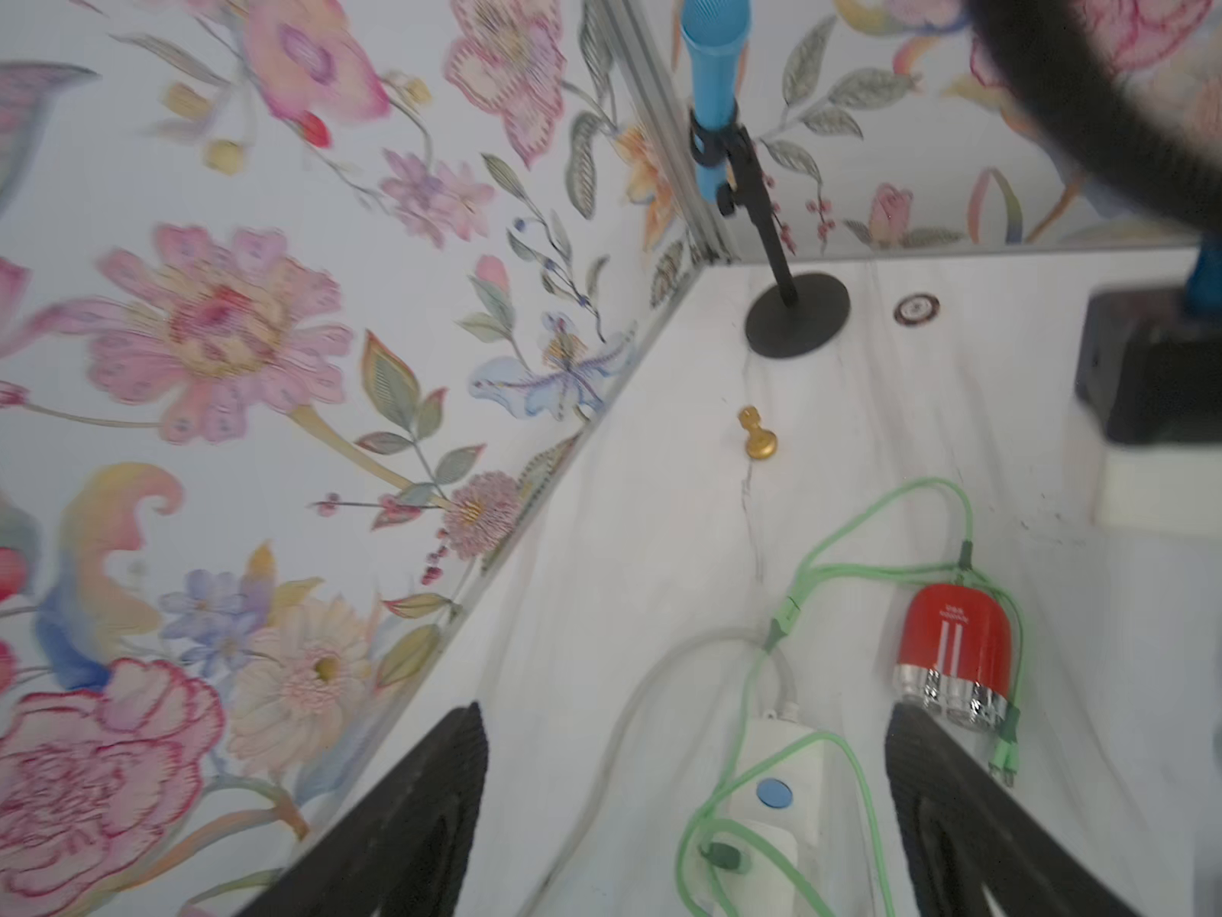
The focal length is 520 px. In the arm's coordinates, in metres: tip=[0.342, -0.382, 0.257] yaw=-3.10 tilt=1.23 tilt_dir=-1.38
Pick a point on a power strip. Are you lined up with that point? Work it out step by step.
Power strip: pixel (777, 784)
Going straight down, the gripper lands at: (882, 868)
Offset right in the image ≈ -0.043 m
Offset up in the image ≈ 0.034 m
Image right, in the arm's axes = (cos(yaw), sin(yaw)) = (cos(-3.10), sin(-3.10)) = (-0.999, -0.042)
Image up, in the arm's axes = (-sin(yaw), cos(yaw)) = (0.042, -0.999)
Move = offset right * image right + offset up * image up = -0.043 * (-0.999, -0.042) + 0.034 * (0.042, -0.999) = (0.044, -0.032) m
New position = tip + move = (0.342, -0.382) + (0.044, -0.032) = (0.386, -0.414) m
Distance to move = sqrt(0.044^2 + (-0.032)^2) = 0.054 m
Lined up (within 0.02 m)? 0.054 >= 0.02, so no
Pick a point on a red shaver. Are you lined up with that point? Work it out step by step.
Red shaver: pixel (959, 654)
Going straight down, the gripper lands at: (882, 868)
Offset right in the image ≈ 0.067 m
Offset up in the image ≈ 0.083 m
Image right, in the arm's axes = (cos(yaw), sin(yaw)) = (cos(-3.10), sin(-3.10)) = (-0.999, -0.042)
Image up, in the arm's axes = (-sin(yaw), cos(yaw)) = (0.042, -0.999)
Move = offset right * image right + offset up * image up = 0.067 * (-0.999, -0.042) + 0.083 * (0.042, -0.999) = (-0.063, -0.086) m
New position = tip + move = (0.342, -0.382) + (-0.063, -0.086) = (0.279, -0.468) m
Distance to move = sqrt((-0.063)^2 + (-0.086)^2) = 0.107 m
Lined up (within 0.02 m)? 0.107 >= 0.02, so no
